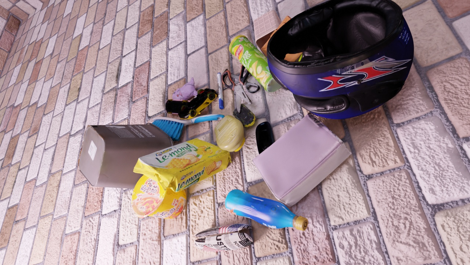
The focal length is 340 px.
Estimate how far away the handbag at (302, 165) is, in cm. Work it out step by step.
Opposite edges: (268, 188), (334, 133)
Physical size: about 20.6 cm
Size in the image = sqrt((334 - 268)^2 + (188 - 133)^2) = 86 px
Distance = focal length * physical size / size in the image = 340 * 20.6 / 86 = 81.4 cm
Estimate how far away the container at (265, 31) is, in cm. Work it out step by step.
Opposite edges: (274, 10), (256, 43)
Physical size: about 12.2 cm
Size in the image = sqrt((274 - 256)^2 + (43 - 10)^2) = 38 px
Distance = focal length * physical size / size in the image = 340 * 12.2 / 38 = 109.2 cm
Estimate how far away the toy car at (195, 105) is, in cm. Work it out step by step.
Opposite edges: (180, 118), (212, 89)
Physical size: about 14.5 cm
Size in the image = sqrt((212 - 180)^2 + (118 - 89)^2) = 43 px
Distance = focal length * physical size / size in the image = 340 * 14.5 / 43 = 114.7 cm
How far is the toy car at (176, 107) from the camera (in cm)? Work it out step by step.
Opposite edges: (165, 102), (188, 103)
Physical size: about 8.0 cm
Size in the image = sqrt((188 - 165)^2 + (103 - 102)^2) = 23 px
Distance = focal length * physical size / size in the image = 340 * 8.0 / 23 = 118.3 cm
